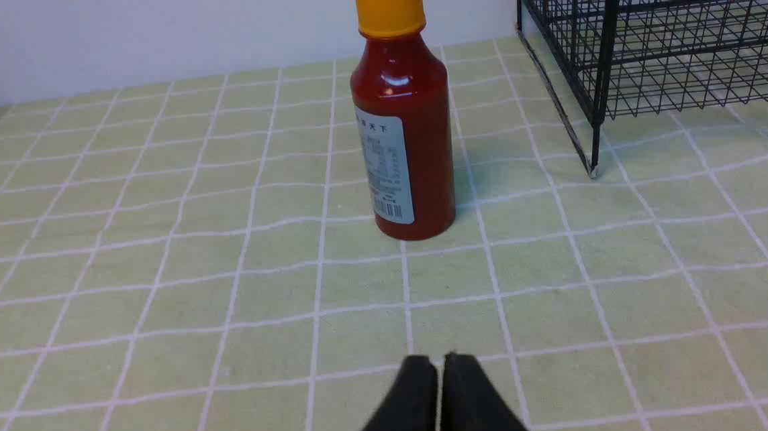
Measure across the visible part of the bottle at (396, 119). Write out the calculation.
Real size ≈ 4.8 cm
Endpoints: (356, 122), (449, 116)
Size in the image = sqrt((449 - 356)^2 + (122 - 116)^2) = 93 px
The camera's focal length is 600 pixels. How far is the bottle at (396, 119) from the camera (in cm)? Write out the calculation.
Depth = focal length * real size / size in the image = 600 * 4.8 / 93 = 31.0 cm
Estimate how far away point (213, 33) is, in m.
0.523
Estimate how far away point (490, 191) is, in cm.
38.3
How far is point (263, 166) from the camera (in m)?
0.428
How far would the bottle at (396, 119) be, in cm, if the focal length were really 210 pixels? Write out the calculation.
Depth = focal length * real size / size in the image = 210 * 4.8 / 93 = 10.8 cm
